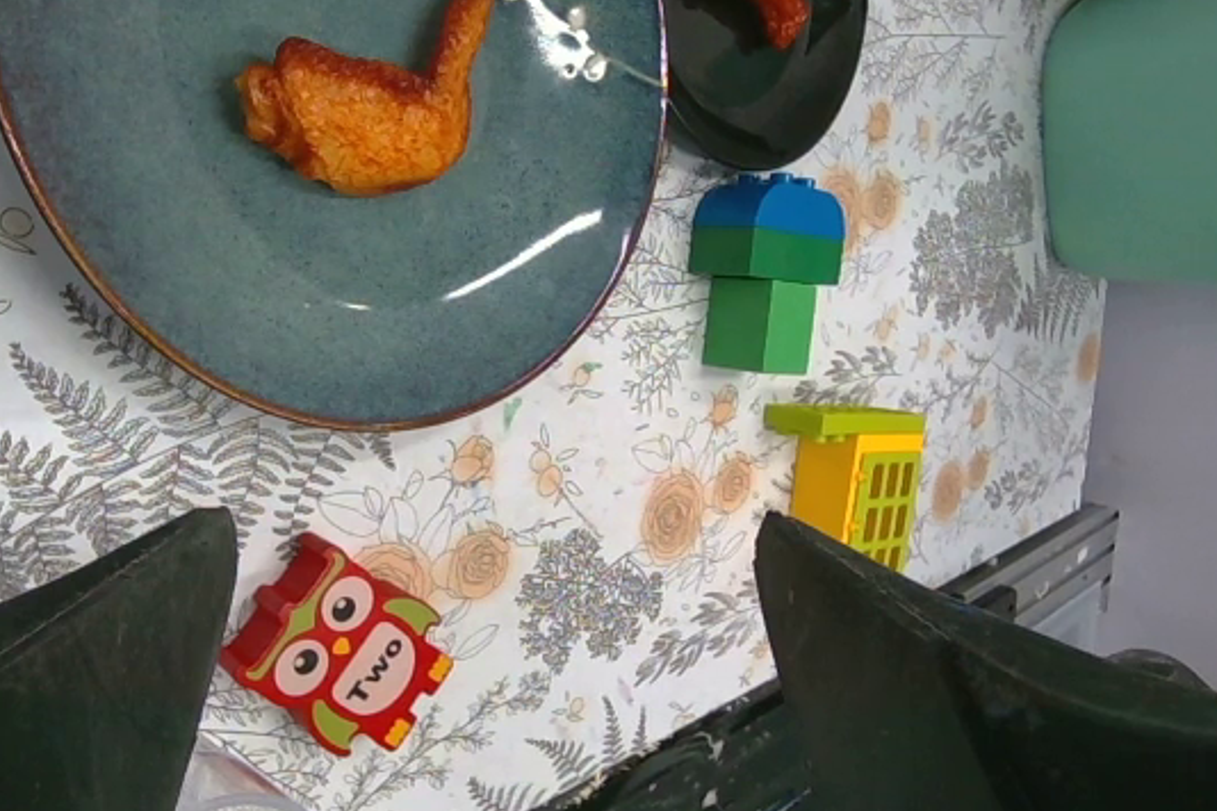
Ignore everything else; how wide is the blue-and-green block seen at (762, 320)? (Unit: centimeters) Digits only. 4
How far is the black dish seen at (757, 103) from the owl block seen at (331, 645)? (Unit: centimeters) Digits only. 27
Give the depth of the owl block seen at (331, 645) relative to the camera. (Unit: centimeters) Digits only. 27
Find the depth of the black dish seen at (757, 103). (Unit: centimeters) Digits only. 37
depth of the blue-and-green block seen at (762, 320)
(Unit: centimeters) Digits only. 36
